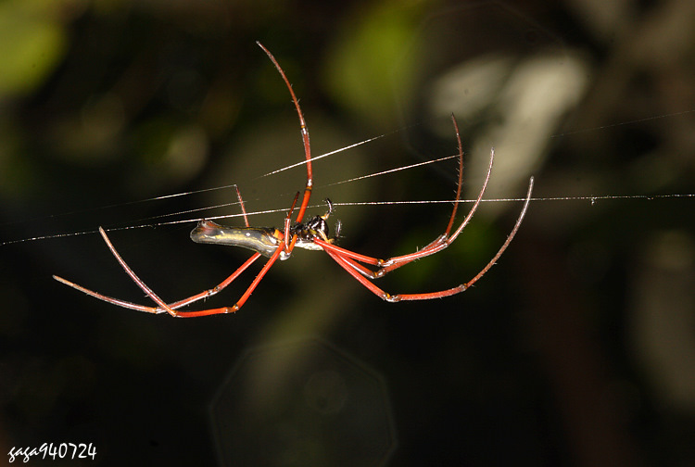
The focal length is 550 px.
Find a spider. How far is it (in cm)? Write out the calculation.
Pixel: (305, 239)
Edge pixels: (56, 280), (527, 206)
Span in the image = √((527 − 56)² + (280 − 206)²) = 477 px
Real span ≈ 11.5 cm
Depth = focal length × real span ÷ span in the image = 550 × 11.5 ÷ 477 = 13.3 cm
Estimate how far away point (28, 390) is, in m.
0.174
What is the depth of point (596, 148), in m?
0.177
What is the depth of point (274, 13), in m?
0.171
